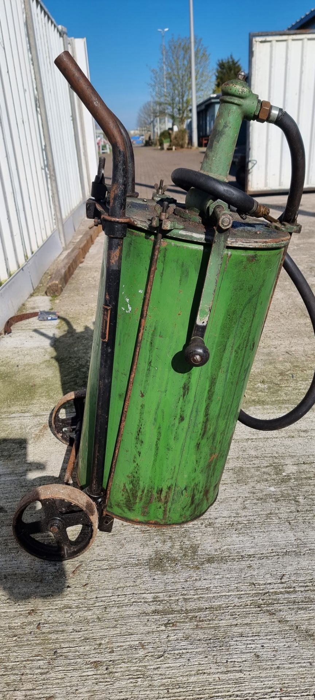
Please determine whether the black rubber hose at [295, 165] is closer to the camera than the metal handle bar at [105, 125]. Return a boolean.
False

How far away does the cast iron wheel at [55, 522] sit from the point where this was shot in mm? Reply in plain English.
From the viewpoint of this photo, the cast iron wheel at [55, 522] is 1285 mm away.

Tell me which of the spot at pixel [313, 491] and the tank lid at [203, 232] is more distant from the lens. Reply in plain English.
Given the spot at pixel [313, 491] and the tank lid at [203, 232], the farther one from the lens is the spot at pixel [313, 491].

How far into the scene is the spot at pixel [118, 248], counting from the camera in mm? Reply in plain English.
The distance between the lens and the spot at pixel [118, 248] is 1090 mm.

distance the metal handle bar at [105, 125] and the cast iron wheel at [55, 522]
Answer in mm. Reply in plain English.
The straight-line distance between the metal handle bar at [105, 125] and the cast iron wheel at [55, 522] is 877 mm.

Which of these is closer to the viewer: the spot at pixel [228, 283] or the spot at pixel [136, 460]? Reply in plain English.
Looking at the spot at pixel [228, 283] and the spot at pixel [136, 460], the camera sits closer to the spot at pixel [228, 283].

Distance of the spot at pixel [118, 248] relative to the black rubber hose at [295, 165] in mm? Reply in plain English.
Straight-line distance, the black rubber hose at [295, 165] to the spot at pixel [118, 248]: 442 mm.

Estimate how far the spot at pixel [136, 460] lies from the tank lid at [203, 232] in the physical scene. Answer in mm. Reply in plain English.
A string stretched from the tank lid at [203, 232] to the spot at pixel [136, 460] would measure 552 mm.

